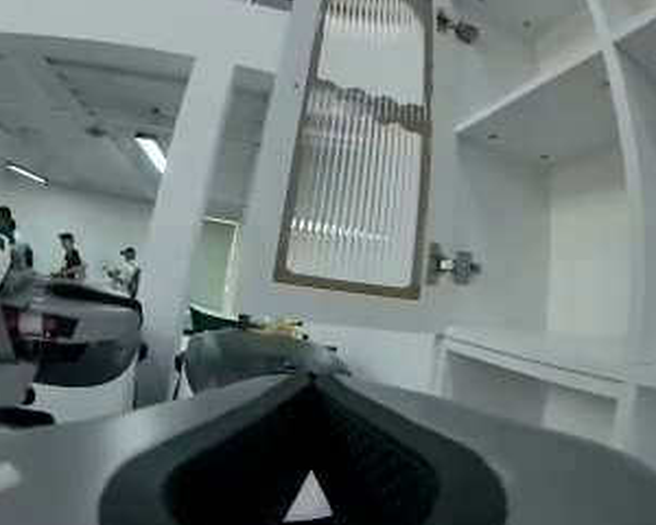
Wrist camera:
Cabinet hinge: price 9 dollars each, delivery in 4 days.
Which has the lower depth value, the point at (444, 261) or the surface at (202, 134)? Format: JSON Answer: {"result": "point at (444, 261)"}
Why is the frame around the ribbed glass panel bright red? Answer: The frame around the ribbed glass isn't bright red; it's a brownish colour.
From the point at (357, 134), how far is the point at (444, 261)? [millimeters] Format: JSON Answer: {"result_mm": 223}
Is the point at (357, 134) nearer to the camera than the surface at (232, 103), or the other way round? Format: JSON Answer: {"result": "point at (357, 134)"}
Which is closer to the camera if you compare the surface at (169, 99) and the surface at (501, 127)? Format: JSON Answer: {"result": "surface at (501, 127)"}
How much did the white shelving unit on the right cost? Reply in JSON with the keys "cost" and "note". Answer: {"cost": null, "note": "The cost of the shelving unit can't be told from the photo."}
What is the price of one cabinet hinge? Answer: 9 dollars
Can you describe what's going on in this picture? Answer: The view is from low down in a pale indoor room, with dark and grey equipment in the foreground. A white cabinet with open shelves fills the right side, and its ribbed glass panel is near the middle. A few people are in the background on the left, under ceiling lights.
